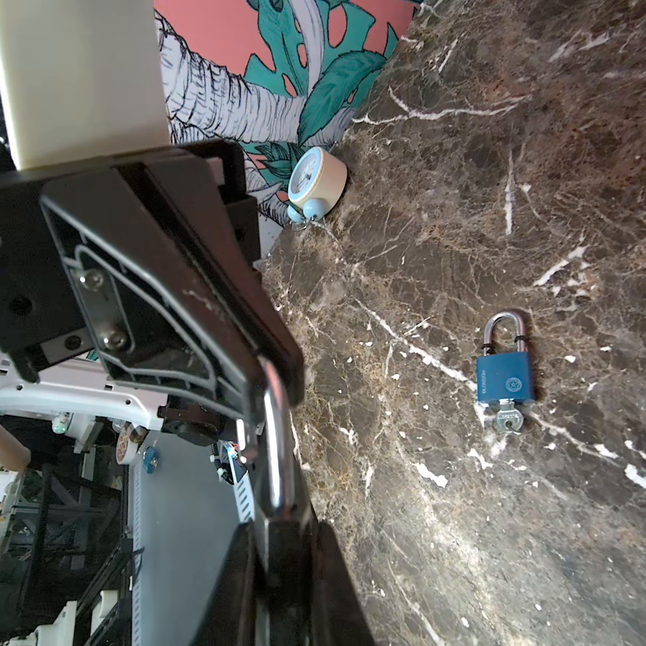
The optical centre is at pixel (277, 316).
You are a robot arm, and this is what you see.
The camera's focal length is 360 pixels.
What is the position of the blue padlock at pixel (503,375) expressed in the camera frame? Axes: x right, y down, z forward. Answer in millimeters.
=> (173, 29, 278)
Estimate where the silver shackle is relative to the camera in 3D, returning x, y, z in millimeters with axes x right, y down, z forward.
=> (186, -15, 299)
